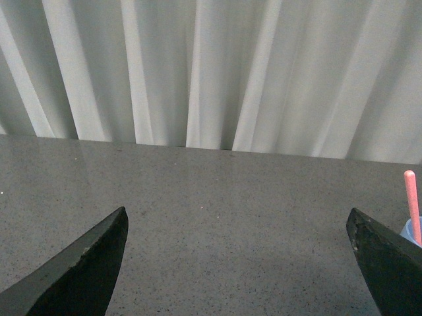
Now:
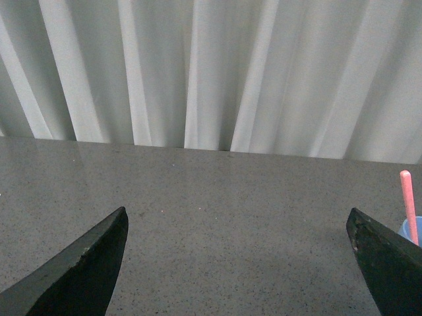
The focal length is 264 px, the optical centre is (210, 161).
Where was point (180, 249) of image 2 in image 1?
[182, 248]
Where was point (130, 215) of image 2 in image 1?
[132, 214]
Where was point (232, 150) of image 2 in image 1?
[234, 149]
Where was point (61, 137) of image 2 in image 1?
[63, 136]
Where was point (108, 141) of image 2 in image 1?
[110, 139]
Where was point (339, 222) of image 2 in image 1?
[342, 221]
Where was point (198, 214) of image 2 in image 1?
[200, 213]
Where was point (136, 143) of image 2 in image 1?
[138, 142]
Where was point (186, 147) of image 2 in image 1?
[188, 146]
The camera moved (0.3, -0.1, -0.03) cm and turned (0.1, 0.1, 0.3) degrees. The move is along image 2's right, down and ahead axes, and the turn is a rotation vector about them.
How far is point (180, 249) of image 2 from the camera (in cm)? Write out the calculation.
In image 1: (182, 248)
Lens distortion: small
Without the rotation = (182, 248) rotated by (-0.1, -0.1, -0.3) degrees = (182, 249)
Parallax in x = 182 − 180 = 2 px, too small to triangulate
Estimated depth ≈ 41.0 cm
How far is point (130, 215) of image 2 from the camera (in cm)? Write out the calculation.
In image 1: (132, 214)
Lens distortion: small
Without the rotation = (132, 214) rotated by (-0.1, -0.1, -0.3) degrees = (132, 215)
Parallax in x = 132 − 130 = 2 px, too small to triangulate
Estimated depth ≈ 47.1 cm
